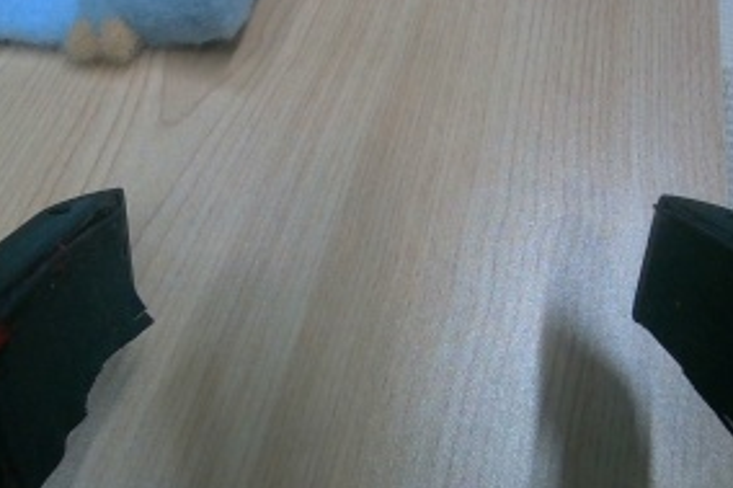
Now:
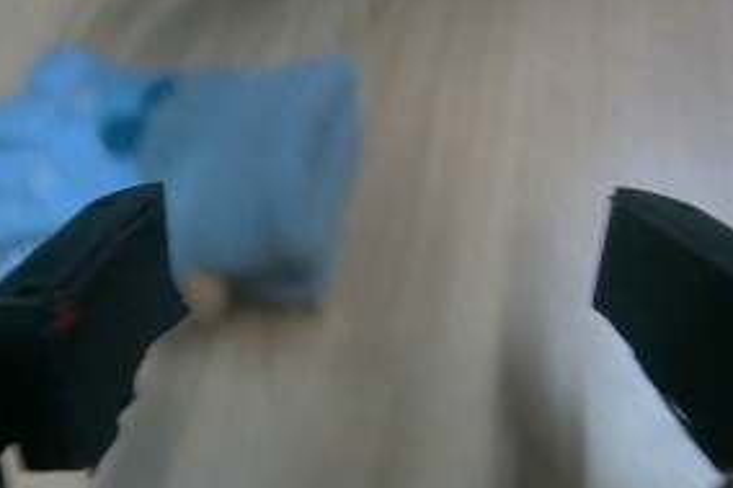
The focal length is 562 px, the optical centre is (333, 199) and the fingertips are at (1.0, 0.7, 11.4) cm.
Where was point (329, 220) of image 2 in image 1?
[251, 1]
